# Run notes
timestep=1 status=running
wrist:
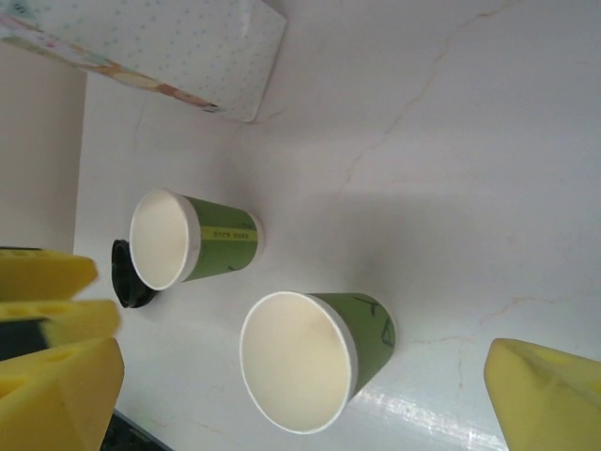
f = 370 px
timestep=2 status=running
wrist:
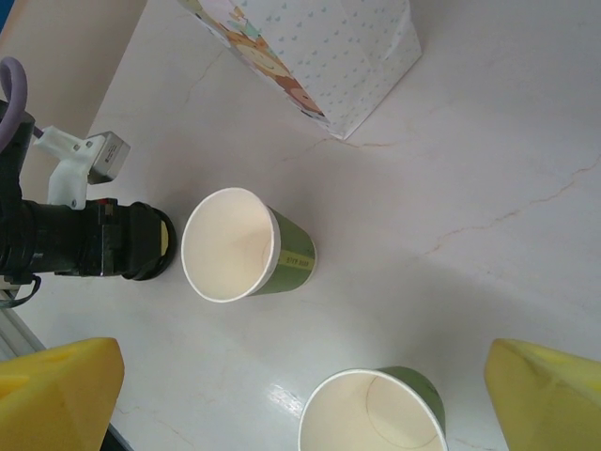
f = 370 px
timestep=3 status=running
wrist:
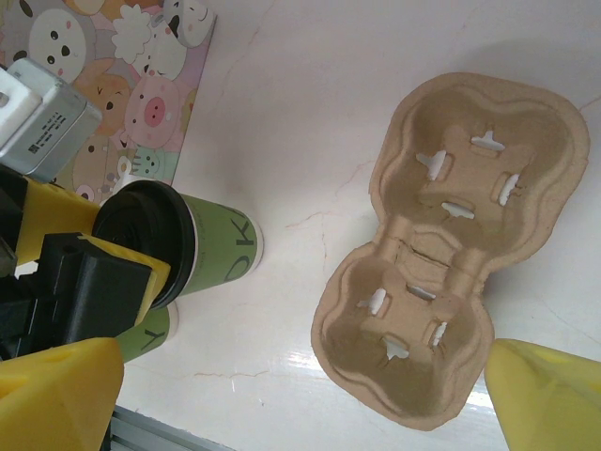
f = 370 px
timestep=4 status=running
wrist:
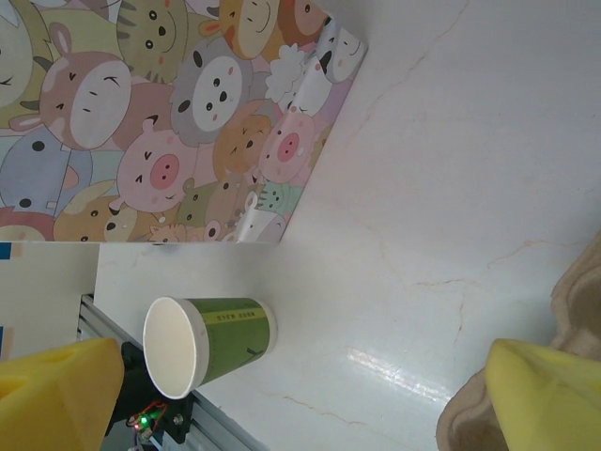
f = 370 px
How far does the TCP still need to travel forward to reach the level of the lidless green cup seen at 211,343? 16.4 cm along the approach axis.
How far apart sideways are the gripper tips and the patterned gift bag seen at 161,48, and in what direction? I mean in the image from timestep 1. Just about 11.7 cm to the left.
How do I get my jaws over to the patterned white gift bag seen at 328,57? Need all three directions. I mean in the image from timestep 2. The move is 1.9 cm to the right, 6.1 cm up and 23.3 cm forward.
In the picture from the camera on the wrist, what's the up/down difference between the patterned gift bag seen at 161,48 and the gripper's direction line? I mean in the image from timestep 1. Approximately 6.7 cm up.
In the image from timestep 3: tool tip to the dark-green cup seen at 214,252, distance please 17.6 cm, roughly.
